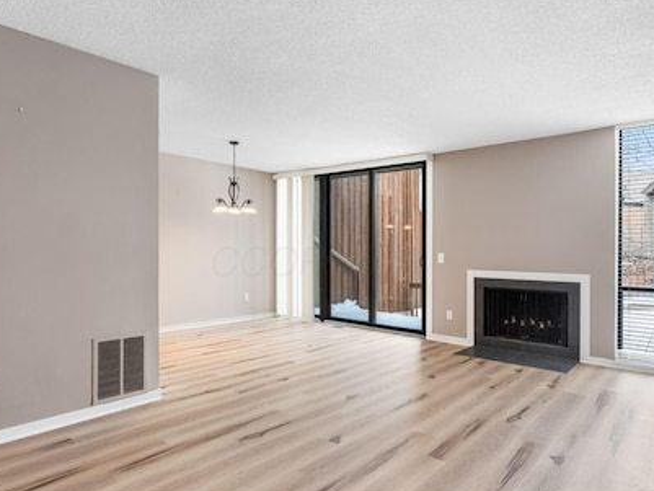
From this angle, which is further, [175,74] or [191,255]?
[191,255]

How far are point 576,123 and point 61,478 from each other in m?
5.34

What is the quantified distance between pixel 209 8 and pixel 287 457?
8.66 feet

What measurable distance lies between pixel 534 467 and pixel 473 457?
32 cm

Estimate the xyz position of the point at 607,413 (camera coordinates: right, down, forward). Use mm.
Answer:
(2101, 1266, 3437)

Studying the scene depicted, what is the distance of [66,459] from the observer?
101 inches

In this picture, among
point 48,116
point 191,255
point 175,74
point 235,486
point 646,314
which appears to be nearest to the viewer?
point 235,486

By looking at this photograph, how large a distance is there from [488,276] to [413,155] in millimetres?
1983

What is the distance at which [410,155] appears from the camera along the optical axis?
257 inches

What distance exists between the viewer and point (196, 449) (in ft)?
8.93

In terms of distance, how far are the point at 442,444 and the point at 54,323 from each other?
8.83 ft

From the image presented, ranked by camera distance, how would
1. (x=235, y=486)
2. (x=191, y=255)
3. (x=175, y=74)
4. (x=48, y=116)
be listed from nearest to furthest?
1. (x=235, y=486)
2. (x=48, y=116)
3. (x=175, y=74)
4. (x=191, y=255)

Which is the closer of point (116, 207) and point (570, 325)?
point (116, 207)

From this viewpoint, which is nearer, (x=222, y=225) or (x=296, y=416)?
(x=296, y=416)

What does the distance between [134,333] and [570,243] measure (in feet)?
15.1

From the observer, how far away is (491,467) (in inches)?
100

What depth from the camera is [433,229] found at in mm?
6356

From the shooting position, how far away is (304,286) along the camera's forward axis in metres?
7.79

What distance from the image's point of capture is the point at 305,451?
2721 mm

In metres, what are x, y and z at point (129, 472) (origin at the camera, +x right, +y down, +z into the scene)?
(-1.09, 1.25, 2.44)

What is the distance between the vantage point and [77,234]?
10.4 feet

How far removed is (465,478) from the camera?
2410 millimetres

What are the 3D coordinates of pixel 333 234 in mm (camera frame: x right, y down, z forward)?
(97, -185, 7735)
